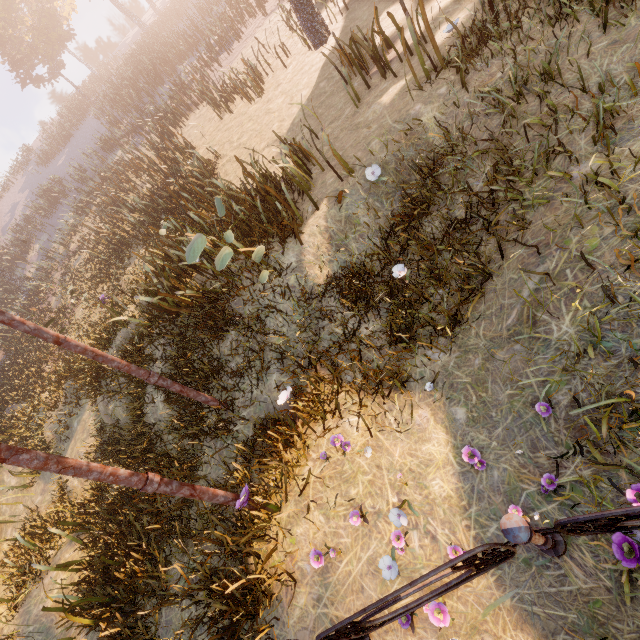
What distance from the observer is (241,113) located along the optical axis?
1419cm

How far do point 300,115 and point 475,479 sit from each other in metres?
11.4

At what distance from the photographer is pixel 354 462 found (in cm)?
406

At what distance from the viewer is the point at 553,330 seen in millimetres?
2963

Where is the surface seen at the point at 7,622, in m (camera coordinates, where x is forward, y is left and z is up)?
(7.43, 7.25, -7.02)

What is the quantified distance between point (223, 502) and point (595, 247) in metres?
5.04

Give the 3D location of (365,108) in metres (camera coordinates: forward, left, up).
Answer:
(7.47, -1.06, 4.94)

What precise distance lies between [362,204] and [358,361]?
2904 millimetres

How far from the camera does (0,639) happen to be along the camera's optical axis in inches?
272

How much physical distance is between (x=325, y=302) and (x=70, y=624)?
339 inches

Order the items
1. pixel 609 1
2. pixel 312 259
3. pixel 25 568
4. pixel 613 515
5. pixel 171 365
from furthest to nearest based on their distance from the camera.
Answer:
pixel 25 568 → pixel 171 365 → pixel 312 259 → pixel 609 1 → pixel 613 515

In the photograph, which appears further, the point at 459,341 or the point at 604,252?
the point at 459,341

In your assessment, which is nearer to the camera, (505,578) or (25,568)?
(505,578)

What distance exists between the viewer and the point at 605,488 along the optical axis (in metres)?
2.71

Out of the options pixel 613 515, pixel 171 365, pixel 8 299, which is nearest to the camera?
pixel 613 515

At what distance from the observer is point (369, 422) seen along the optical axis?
14.3 feet

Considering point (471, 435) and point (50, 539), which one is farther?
point (50, 539)

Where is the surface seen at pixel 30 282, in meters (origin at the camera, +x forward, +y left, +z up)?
(22.64, 20.48, 2.65)

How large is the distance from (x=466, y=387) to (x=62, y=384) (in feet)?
46.4

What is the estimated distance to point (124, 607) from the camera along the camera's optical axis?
553 cm

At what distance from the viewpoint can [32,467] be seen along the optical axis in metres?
2.97

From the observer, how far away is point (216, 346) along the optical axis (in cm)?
652

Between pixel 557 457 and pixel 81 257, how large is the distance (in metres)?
24.7
